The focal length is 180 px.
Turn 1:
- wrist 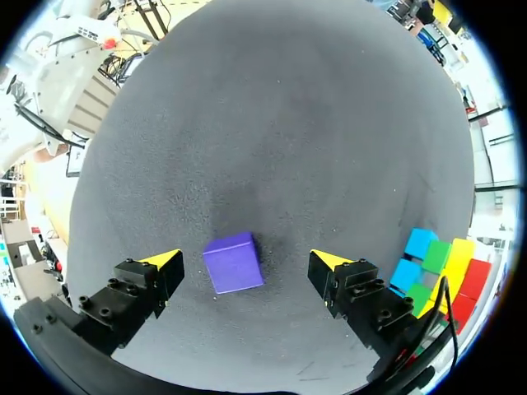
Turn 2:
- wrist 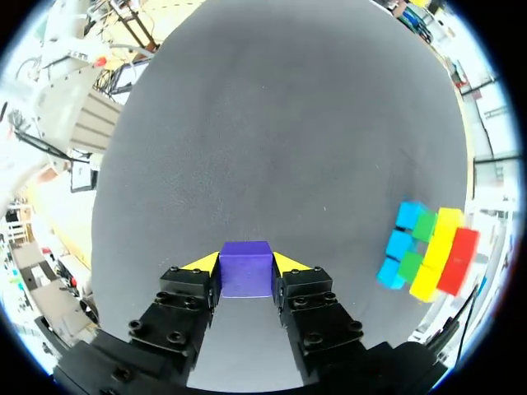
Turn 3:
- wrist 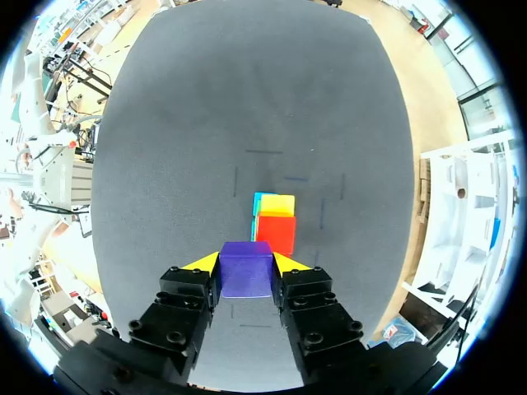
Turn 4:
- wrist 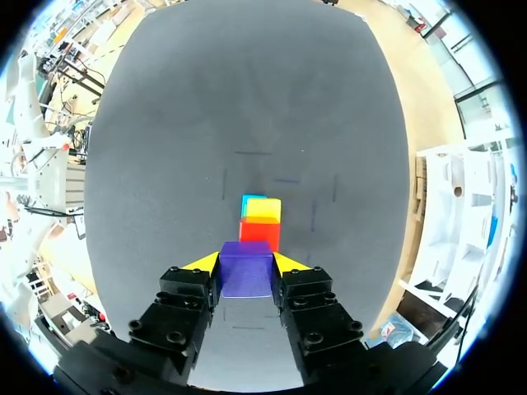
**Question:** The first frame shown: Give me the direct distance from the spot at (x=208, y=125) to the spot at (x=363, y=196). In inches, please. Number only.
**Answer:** 5.3

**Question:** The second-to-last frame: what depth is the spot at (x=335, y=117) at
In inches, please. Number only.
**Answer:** 9.3

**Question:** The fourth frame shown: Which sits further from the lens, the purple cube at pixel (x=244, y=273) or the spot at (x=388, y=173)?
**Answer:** spot at (x=388, y=173)

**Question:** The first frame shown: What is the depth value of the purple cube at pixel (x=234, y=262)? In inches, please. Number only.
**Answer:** 3.5

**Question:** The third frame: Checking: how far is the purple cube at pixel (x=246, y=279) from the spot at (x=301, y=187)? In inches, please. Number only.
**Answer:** 6.7

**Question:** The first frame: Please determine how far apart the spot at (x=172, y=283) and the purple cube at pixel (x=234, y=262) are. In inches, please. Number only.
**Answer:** 1.6

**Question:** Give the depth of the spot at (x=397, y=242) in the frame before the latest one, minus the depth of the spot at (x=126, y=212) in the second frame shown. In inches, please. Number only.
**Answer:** 2.9

